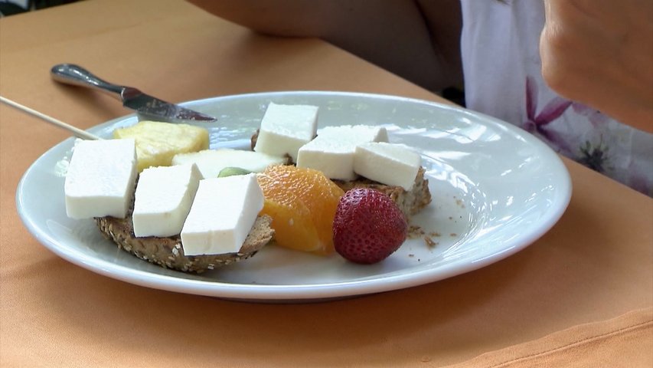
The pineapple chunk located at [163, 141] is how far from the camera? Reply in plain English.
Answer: Estimated at 62.1 centimeters.
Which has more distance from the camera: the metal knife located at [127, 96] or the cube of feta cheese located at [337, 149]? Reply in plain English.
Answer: The metal knife sits farther back.
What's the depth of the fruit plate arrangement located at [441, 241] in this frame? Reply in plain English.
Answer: The fruit plate arrangement located at [441, 241] sits about 57.5 centimeters away.
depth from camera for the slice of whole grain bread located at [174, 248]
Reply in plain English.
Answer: It's about 53.4 centimeters away.
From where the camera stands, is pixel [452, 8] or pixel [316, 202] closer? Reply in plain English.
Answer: Looks like pixel [316, 202].
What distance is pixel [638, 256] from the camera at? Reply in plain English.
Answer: Roughly 55.5 centimeters from the viewpoint.
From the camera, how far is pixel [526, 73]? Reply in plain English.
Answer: Maybe 74.0 centimeters.
